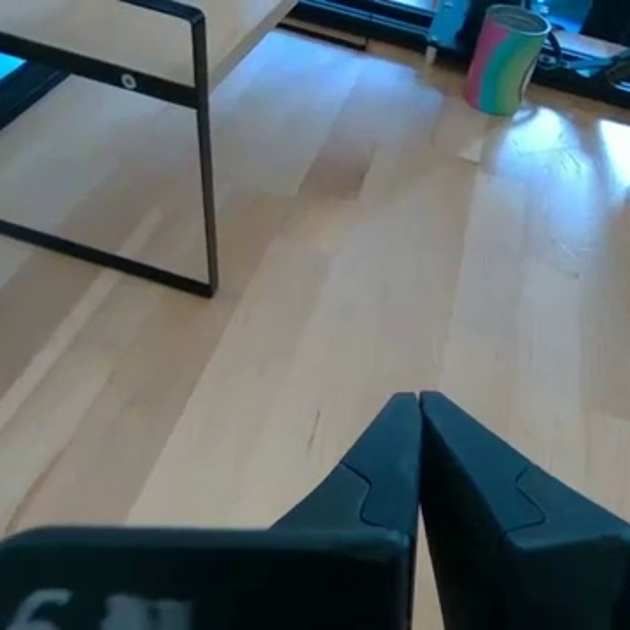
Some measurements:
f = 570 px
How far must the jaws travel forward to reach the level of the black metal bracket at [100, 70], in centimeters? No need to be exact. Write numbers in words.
twenty centimetres

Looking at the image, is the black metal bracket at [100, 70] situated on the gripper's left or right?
left

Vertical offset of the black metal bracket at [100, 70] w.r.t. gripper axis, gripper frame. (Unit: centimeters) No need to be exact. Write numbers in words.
eight centimetres up

